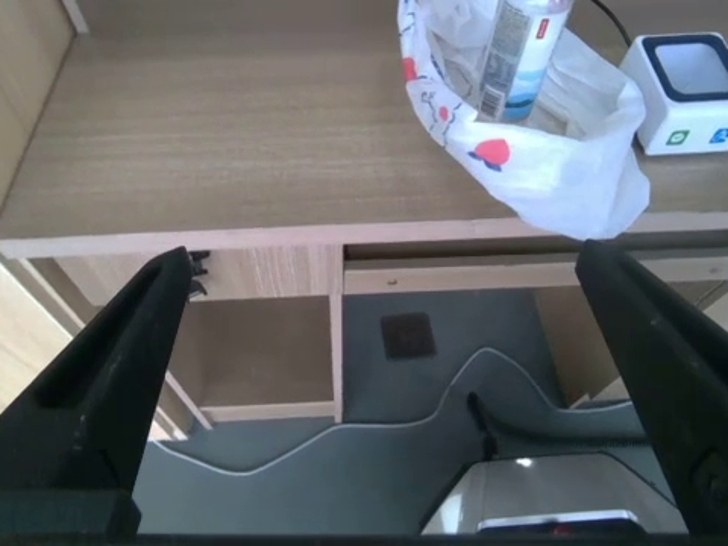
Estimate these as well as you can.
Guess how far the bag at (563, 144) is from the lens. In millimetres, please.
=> 385 millimetres.
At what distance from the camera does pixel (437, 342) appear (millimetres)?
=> 1129 millimetres.
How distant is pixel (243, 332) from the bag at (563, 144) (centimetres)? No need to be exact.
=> 75 centimetres.
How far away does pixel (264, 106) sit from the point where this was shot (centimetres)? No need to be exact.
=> 53 centimetres.
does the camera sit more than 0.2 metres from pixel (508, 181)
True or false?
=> True.
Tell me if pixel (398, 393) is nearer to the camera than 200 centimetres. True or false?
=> True.
